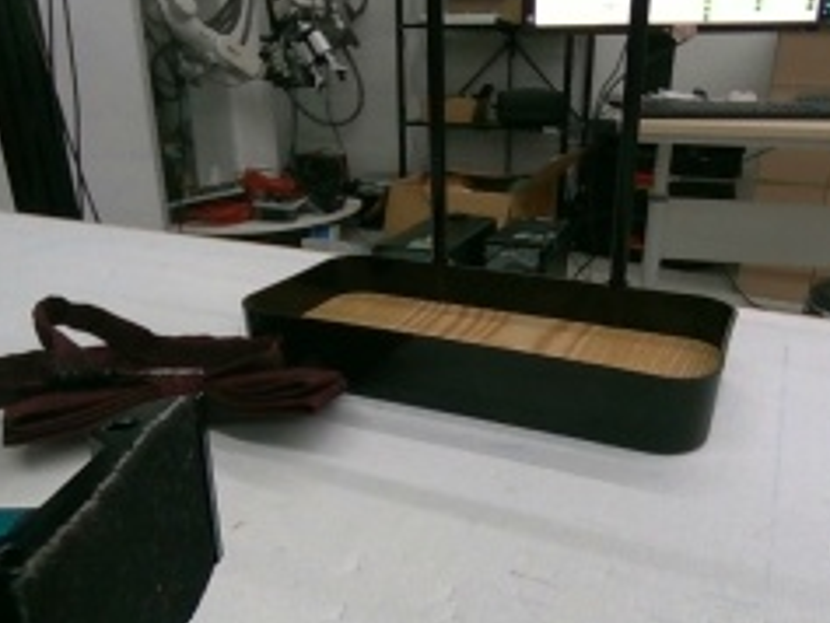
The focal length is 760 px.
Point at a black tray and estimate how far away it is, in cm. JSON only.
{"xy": [635, 411], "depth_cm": 26.3}
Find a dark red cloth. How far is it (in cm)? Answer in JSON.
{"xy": [64, 386], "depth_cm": 27.7}
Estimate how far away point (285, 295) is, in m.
0.354
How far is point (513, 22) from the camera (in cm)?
285.5
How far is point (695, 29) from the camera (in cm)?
158.6
